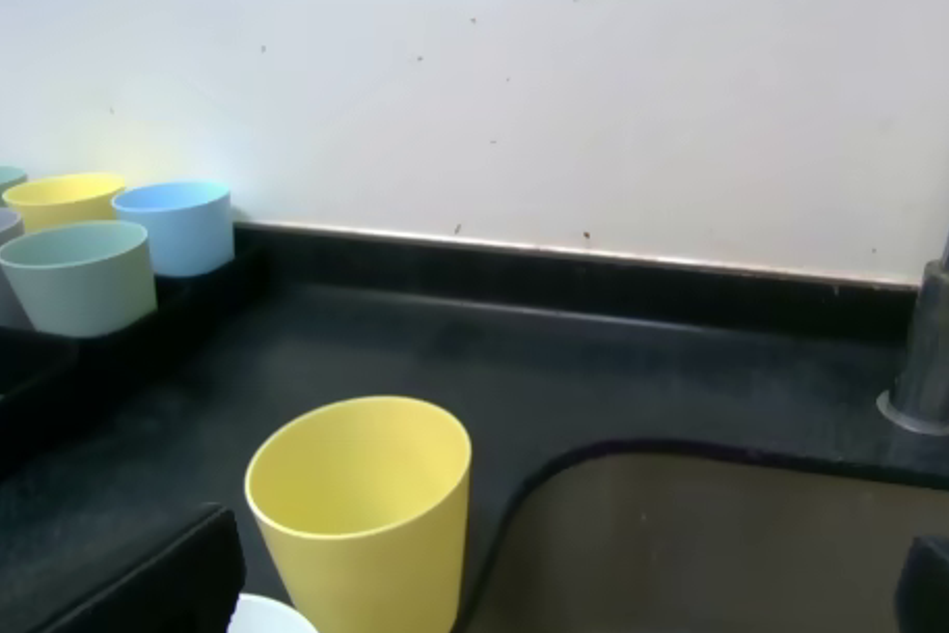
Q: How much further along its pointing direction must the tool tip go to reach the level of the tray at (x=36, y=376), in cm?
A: 22.4 cm
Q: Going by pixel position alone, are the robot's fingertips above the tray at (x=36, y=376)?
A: no
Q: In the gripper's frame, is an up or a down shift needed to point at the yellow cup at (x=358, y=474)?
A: down
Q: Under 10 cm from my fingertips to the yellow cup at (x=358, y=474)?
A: no
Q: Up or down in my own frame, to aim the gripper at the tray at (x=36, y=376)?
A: down
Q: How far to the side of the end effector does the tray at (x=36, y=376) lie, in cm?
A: 28.9 cm to the left
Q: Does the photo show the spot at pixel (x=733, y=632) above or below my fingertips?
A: below
